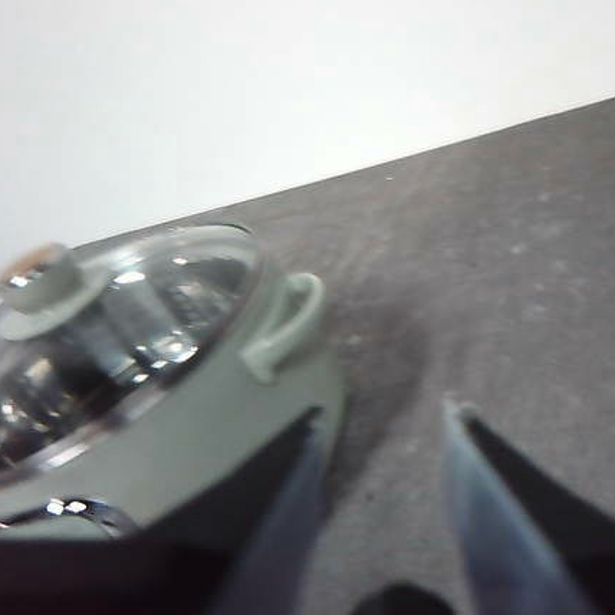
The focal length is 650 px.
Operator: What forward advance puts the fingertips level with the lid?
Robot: 31.2 centimetres
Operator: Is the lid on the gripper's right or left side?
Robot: left
